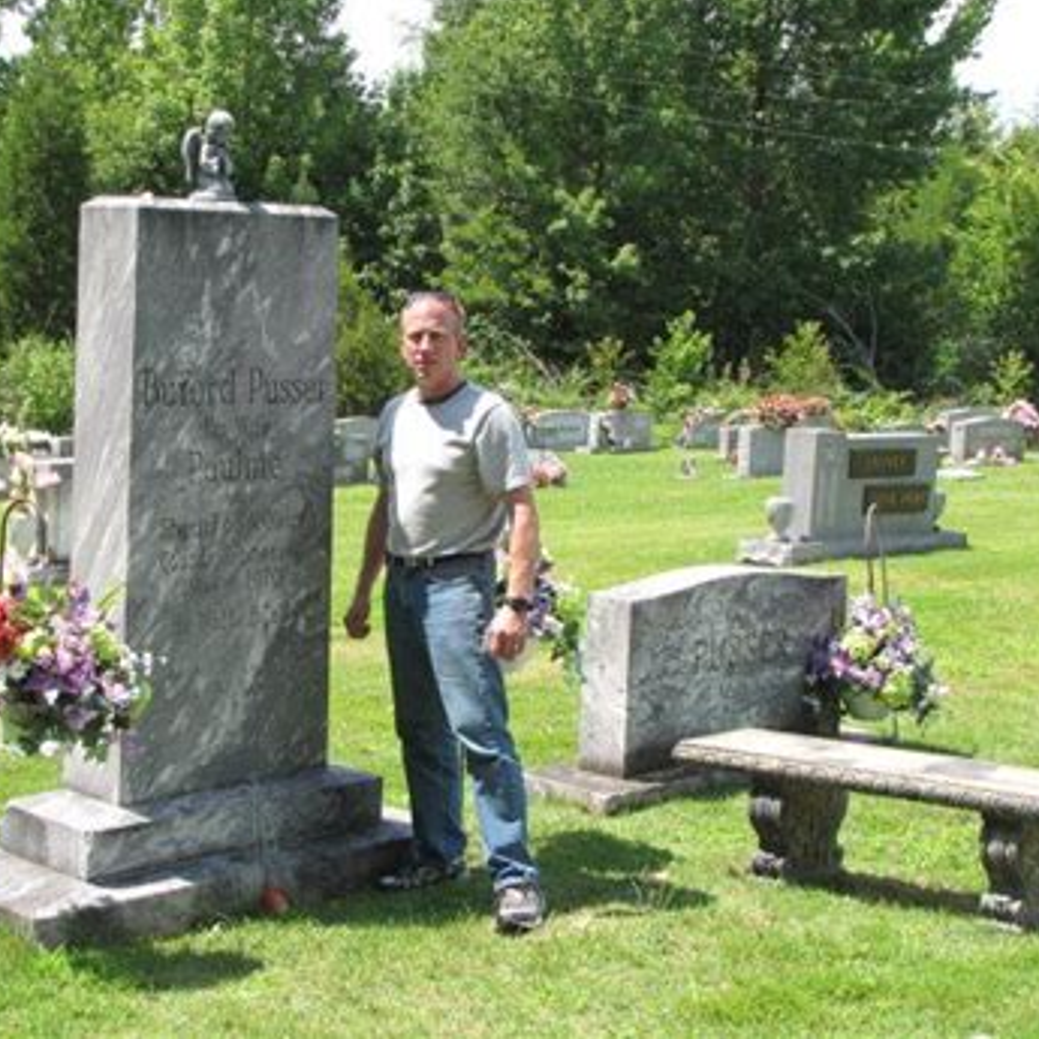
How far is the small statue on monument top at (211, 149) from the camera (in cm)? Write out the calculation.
Endpoints: (215, 108), (215, 200)
Real size: about 33.0 cm
Size in pixels = 200 - 108 = 92 px
Focal length: about 1800 px
Depth = focal length * real size / size in pixels = 1800 * 33.0 / 92 = 645.7 cm
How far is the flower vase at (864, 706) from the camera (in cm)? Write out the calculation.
Endpoints: (842, 702), (891, 713)
Real size: about 24.1 cm
Size in pixels = sqrt((891 - 842)^2 + (713 - 702)^2) = 50 px
Depth = focal length * real size / size in pixels = 1800 * 24.1 / 50 = 867.6 cm
